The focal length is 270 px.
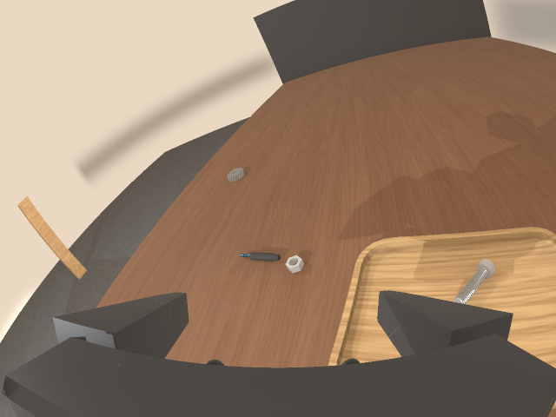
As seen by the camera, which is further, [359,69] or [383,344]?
[359,69]

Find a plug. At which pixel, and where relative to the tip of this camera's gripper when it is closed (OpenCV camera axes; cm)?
[261, 256], offset (-1.7, -0.8, 11.3)

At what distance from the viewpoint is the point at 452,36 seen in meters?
0.849

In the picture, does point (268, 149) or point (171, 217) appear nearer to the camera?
point (171, 217)

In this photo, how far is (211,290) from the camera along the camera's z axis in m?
0.240

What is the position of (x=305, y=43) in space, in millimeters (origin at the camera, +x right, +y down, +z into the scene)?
(126, -762, 1066)

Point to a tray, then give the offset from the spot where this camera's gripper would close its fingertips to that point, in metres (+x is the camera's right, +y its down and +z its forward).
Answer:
(446, 276), offset (0.111, -0.006, 0.023)

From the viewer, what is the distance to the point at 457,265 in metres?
0.153

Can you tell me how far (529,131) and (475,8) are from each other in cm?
110.3

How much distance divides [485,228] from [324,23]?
46.40 inches

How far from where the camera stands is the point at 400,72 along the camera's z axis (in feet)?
2.066

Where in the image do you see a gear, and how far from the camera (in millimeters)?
[235,175], 425 millimeters

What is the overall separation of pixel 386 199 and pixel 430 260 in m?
0.091

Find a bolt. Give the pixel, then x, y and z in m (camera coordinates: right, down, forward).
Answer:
[477,280], at (0.122, 0.044, 0.128)

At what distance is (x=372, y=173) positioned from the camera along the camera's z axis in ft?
0.955

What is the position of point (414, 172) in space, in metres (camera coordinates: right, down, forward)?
(0.147, -0.039, 0.260)

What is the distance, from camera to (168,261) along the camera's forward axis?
31.4cm

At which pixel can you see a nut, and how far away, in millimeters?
(294, 261), 227 millimeters

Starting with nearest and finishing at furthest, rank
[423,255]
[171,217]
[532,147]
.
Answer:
[423,255], [532,147], [171,217]

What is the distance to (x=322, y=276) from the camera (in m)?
0.204

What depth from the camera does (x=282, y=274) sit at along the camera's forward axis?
22.3 cm

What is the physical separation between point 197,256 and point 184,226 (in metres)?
0.093
